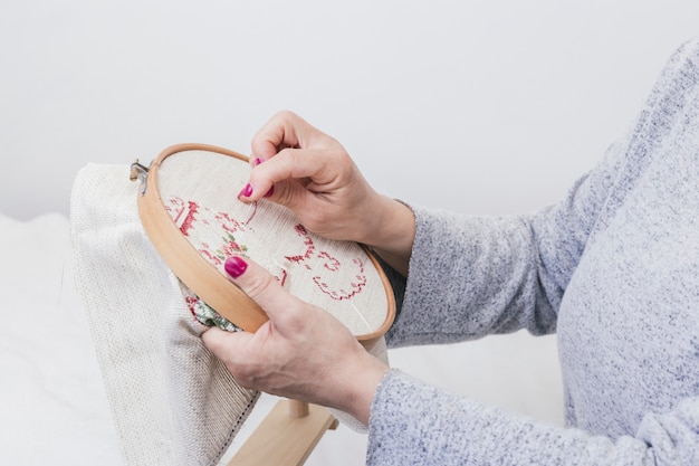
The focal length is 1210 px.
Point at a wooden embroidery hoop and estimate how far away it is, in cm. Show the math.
Pixel: (200, 266)
Opposite edges: (131, 177), (370, 346)
Size in pixels = sqrt((370 - 131)^2 + (346 - 177)^2) = 293 px
Real size ≈ 22.0 cm
Depth = focal length * real size / size in pixels = 1210 * 22.0 / 293 = 90.9 cm
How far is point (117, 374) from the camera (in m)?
0.998
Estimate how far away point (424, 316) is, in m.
1.142
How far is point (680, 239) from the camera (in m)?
0.922
